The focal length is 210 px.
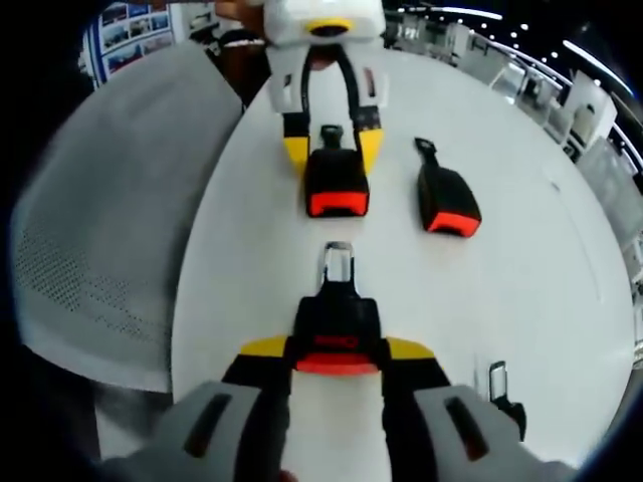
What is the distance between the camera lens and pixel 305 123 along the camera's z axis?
15.1 centimetres

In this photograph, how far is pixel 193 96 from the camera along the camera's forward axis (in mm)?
196

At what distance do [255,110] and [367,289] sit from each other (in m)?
0.342

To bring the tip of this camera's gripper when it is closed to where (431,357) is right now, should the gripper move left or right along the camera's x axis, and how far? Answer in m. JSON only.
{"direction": "right", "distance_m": 0.043}

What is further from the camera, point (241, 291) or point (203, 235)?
point (203, 235)

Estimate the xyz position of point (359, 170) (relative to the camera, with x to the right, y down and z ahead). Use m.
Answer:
(0.025, -0.062, 0.165)

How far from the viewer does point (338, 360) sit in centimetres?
10.1

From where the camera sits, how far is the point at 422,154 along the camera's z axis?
227 mm

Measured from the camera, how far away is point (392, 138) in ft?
0.812

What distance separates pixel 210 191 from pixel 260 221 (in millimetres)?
80

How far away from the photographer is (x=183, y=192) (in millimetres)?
195

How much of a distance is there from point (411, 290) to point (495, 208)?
0.162 m

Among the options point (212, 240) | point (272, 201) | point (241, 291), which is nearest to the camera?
point (241, 291)

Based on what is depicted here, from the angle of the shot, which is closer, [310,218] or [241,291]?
[241,291]

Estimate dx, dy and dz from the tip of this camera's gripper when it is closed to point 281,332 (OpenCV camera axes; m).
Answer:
(-0.035, -0.004, 0.005)

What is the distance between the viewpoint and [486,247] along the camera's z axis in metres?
0.164

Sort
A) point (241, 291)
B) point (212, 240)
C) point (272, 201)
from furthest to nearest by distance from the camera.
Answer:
point (272, 201)
point (212, 240)
point (241, 291)

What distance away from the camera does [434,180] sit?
0.167 metres

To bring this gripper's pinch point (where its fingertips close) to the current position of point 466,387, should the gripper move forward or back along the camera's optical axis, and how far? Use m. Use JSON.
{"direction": "back", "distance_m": 0.073}

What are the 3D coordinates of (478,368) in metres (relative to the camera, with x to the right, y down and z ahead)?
(0.114, 0.093, 0.111)

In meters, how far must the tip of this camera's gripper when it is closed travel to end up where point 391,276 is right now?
0.063

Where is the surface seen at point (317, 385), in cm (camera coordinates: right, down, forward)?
(-0.6, 8.8, 11.3)

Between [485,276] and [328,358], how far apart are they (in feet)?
0.494

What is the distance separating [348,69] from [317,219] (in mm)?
133

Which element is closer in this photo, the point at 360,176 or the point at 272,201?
the point at 360,176

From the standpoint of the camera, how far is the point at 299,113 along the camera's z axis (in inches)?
5.71

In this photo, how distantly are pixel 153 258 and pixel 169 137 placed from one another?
0.460 feet
